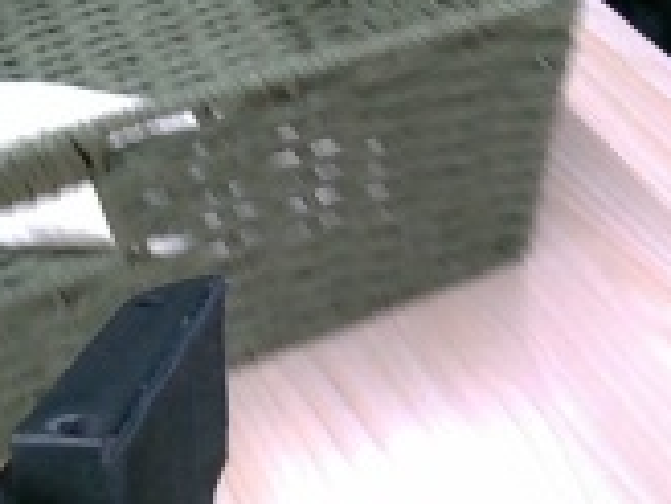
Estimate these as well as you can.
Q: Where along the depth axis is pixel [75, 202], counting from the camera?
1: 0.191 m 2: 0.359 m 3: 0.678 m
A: 2
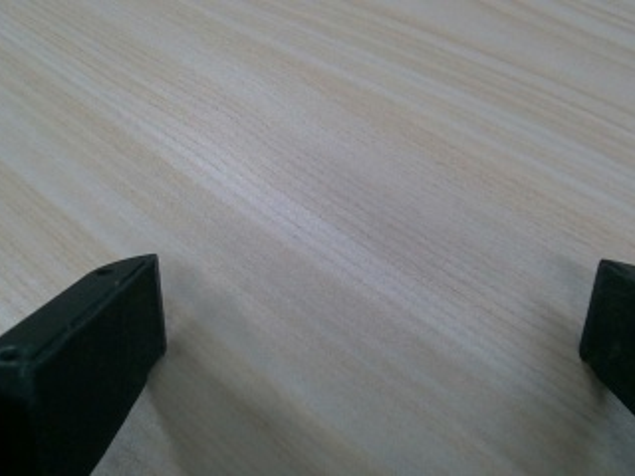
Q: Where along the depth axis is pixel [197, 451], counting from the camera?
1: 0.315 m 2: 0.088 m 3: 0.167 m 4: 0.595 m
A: 2
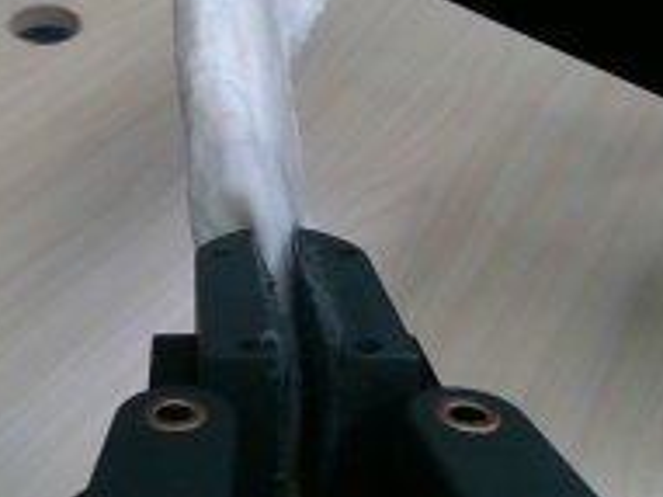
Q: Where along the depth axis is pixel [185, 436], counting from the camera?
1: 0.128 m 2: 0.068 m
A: 2
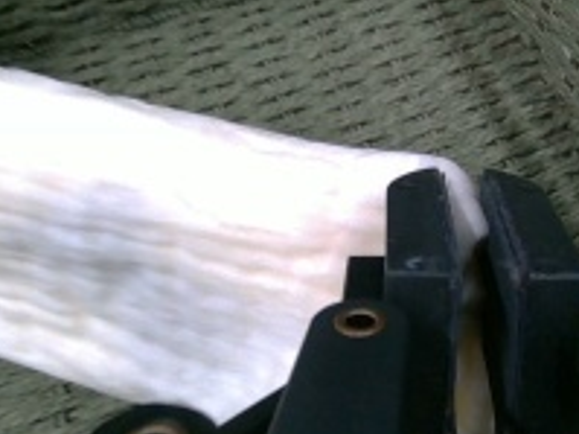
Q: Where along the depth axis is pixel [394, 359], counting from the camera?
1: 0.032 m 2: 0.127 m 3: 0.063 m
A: 3
